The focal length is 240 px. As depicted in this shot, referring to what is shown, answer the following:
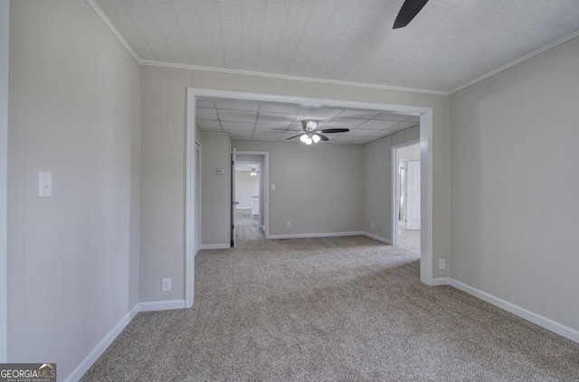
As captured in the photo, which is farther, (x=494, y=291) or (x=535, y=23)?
(x=494, y=291)

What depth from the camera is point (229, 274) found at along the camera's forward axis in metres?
3.49

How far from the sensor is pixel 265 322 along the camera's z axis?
2244 mm

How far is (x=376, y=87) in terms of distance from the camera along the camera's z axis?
3000 mm

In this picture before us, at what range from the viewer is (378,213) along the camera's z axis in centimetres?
589

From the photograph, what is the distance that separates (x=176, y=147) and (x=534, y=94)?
11.5ft

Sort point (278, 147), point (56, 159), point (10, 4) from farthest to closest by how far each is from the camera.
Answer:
point (278, 147)
point (56, 159)
point (10, 4)

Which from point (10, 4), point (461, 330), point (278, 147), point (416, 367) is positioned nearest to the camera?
point (10, 4)

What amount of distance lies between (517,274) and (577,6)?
2.26m

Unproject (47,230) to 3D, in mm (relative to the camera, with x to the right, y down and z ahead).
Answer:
(-1307, 215, 1306)

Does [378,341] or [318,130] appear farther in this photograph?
[318,130]

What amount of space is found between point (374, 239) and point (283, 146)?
323cm

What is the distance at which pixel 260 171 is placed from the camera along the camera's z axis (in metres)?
7.77

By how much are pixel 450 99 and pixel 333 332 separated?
3171 mm

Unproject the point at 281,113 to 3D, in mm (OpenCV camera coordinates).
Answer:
(-121, -1224, 3805)

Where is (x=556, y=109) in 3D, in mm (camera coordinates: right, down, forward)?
(2324, -708, 2102)

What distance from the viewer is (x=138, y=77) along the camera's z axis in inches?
95.7

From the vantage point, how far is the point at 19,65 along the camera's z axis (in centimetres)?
114

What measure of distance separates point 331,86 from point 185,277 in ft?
8.83

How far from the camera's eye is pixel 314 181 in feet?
20.7

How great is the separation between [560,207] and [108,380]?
369cm

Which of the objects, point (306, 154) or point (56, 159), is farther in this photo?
point (306, 154)

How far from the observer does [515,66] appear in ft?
7.93
